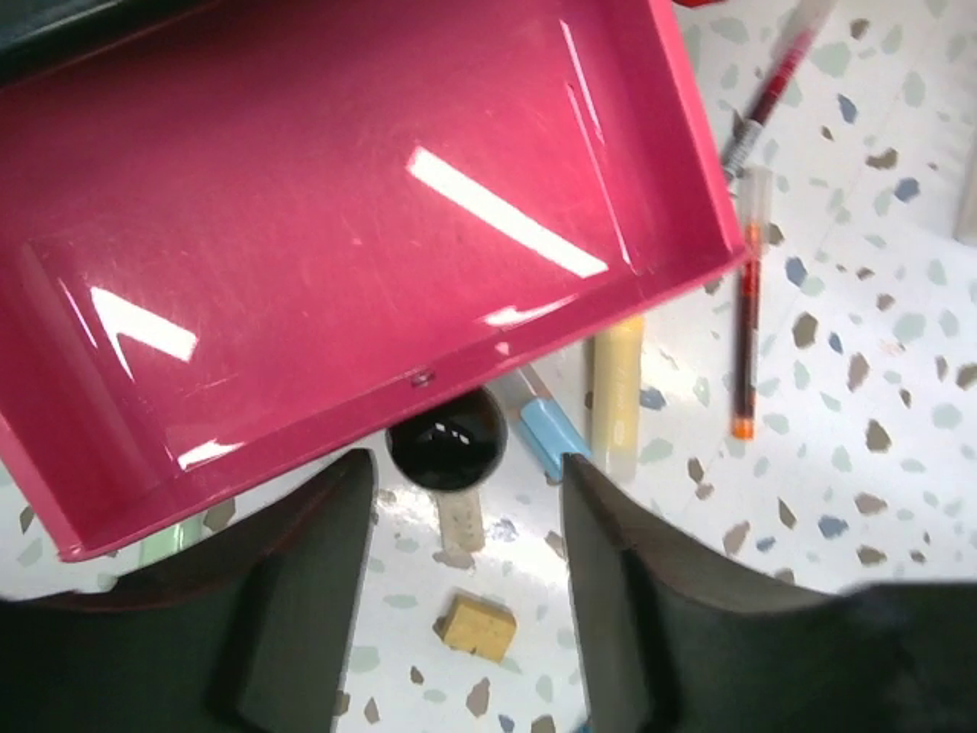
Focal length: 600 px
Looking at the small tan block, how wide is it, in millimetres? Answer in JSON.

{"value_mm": 35}

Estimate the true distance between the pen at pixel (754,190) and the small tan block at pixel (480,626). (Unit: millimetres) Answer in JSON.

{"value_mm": 264}

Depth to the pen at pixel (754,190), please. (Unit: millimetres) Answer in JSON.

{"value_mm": 310}

